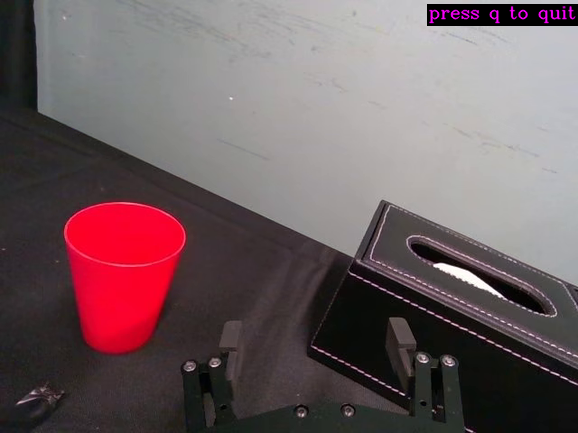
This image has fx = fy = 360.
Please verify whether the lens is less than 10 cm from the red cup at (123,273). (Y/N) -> N
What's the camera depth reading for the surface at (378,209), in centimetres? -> About 31.7 cm
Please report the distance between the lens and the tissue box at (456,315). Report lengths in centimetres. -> About 21.9 cm
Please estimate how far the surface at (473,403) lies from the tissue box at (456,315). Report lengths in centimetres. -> About 7.3 cm
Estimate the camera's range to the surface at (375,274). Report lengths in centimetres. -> About 22.5 cm
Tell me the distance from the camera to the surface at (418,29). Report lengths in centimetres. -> About 55.4 cm
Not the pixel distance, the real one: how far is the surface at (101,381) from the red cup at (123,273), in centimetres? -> About 7.8 cm
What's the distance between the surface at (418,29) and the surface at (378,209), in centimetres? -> About 39.6 cm
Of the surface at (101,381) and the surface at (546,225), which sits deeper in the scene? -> The surface at (546,225)
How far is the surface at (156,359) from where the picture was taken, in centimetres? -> About 23.2 cm
